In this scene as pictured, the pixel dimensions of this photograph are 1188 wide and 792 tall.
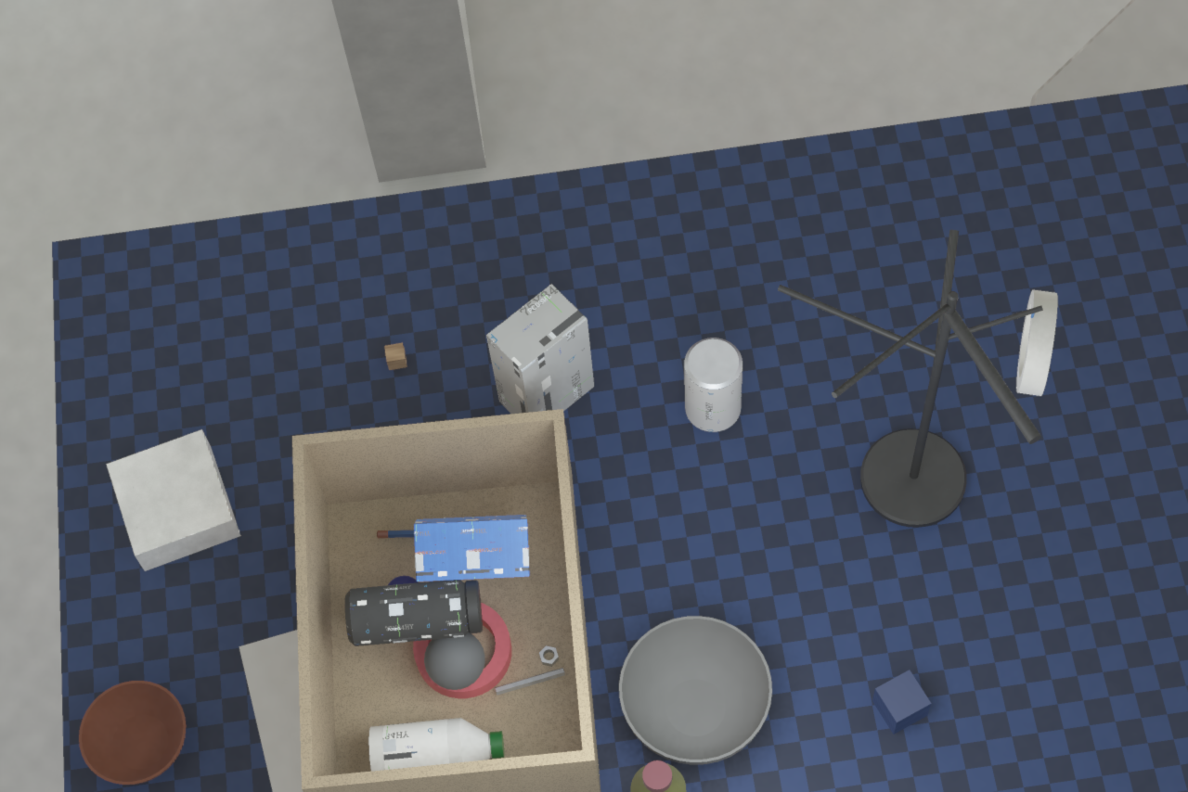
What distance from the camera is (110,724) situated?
236.2 centimetres

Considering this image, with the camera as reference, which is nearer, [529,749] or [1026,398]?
[529,749]

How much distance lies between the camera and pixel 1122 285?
8.396ft

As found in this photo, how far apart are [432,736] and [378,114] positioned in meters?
1.57

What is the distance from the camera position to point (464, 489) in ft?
8.11

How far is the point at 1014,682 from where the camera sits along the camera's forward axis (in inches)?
92.35

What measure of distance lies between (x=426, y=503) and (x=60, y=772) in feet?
3.82

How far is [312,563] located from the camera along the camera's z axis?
7.566 ft

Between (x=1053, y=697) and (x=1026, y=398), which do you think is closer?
(x=1053, y=697)

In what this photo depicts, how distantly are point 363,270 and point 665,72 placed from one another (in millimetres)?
1375

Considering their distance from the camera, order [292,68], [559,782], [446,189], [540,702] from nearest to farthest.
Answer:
[559,782], [540,702], [446,189], [292,68]

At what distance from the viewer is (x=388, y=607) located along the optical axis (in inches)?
89.26

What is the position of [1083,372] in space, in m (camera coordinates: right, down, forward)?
(0.581, -0.028, 2.510)

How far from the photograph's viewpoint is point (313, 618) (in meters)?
2.27

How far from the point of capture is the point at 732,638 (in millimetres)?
2329

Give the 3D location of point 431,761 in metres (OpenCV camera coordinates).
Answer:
(-0.175, 0.393, 2.271)

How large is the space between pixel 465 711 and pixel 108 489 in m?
0.52

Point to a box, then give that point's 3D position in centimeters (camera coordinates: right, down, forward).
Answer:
(542, 355), at (-5.8, -4.5, 236.3)
